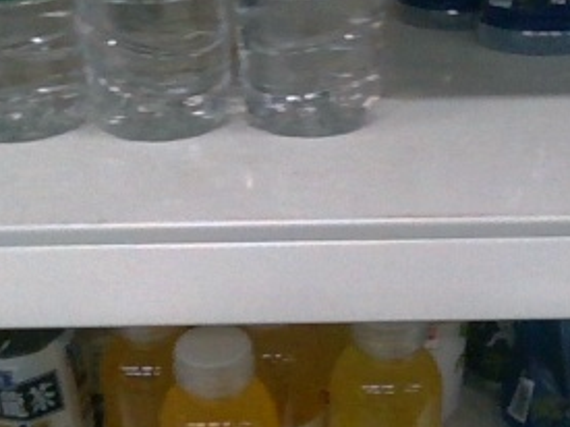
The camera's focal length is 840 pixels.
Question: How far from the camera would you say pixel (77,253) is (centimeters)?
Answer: Roughly 28.4 centimeters.

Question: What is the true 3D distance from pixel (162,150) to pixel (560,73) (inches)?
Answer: roughly 8.8 inches

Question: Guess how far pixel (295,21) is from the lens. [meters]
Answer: Around 0.341 meters.

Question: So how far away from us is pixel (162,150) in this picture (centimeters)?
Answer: About 35.6 centimeters.

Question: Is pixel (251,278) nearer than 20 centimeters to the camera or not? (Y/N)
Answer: N.

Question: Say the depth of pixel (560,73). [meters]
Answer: Maybe 0.449 meters.

